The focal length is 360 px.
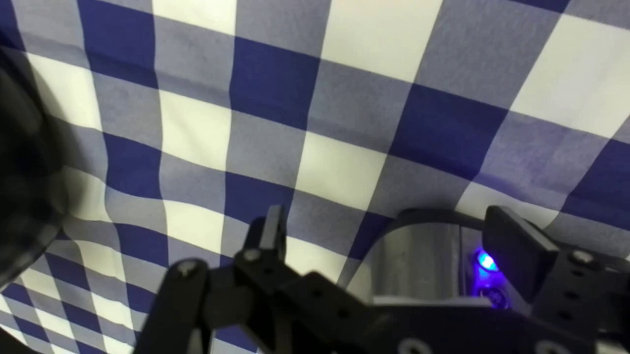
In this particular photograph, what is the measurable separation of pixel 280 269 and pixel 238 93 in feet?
0.396

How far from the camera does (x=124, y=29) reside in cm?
19.5

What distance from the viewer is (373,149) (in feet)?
0.645

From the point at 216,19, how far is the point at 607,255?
0.784 ft

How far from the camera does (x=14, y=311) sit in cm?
45.3

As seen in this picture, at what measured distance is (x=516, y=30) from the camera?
14.9cm

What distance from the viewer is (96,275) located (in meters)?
0.350

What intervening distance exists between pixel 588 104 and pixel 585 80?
11 millimetres

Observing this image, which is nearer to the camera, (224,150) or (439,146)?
(439,146)

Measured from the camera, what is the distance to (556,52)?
0.150m

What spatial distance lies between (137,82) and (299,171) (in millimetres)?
108

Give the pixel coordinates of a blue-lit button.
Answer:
[486, 260]

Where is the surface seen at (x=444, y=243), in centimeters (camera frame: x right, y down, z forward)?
(6.5, 3.3, 18.4)

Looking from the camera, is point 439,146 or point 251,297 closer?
point 251,297

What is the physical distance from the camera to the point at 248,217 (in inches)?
9.89

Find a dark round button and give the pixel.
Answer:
(494, 297)

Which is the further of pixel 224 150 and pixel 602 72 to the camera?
pixel 224 150

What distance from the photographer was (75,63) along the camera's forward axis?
21.5 cm

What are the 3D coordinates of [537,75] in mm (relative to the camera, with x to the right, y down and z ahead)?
(95, -45, 156)
